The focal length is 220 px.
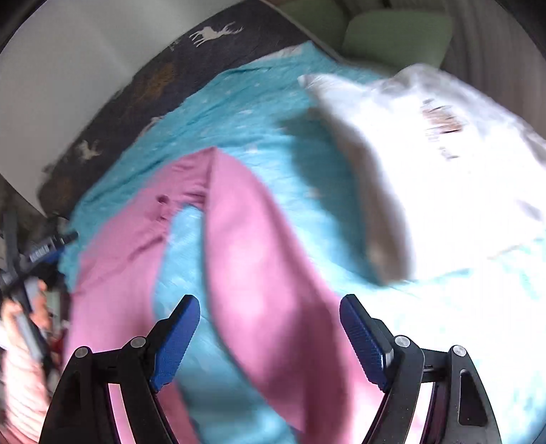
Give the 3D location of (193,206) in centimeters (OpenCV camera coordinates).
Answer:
(-9.4, -1.9, 25.0)

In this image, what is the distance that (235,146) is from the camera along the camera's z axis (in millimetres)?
315

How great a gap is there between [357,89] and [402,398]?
0.24 meters

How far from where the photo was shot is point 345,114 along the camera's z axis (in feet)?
0.53

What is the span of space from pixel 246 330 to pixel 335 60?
0.84m

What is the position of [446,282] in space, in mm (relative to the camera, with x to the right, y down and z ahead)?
(113, 37, 106)

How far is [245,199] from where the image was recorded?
0.681 ft

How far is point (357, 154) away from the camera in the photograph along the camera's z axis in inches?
6.19

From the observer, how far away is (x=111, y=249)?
1.004 feet

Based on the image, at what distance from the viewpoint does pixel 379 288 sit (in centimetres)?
12.1

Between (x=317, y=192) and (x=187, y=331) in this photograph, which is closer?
(x=187, y=331)

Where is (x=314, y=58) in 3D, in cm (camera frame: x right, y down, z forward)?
(14.9, -58.8, 61.5)

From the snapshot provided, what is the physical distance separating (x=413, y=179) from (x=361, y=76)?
0.49m

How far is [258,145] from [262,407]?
29.0cm

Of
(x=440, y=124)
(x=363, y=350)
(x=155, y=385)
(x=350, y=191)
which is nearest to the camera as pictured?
(x=155, y=385)

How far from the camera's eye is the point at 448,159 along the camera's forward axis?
0.10 meters

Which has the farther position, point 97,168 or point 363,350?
point 97,168

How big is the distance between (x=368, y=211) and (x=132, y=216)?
1.217 ft

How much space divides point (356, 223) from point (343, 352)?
97 mm

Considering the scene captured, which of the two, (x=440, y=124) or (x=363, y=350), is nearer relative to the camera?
(x=363, y=350)

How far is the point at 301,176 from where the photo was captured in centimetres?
22.5

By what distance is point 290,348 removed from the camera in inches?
4.46

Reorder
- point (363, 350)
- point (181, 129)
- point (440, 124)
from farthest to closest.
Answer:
point (181, 129) → point (440, 124) → point (363, 350)
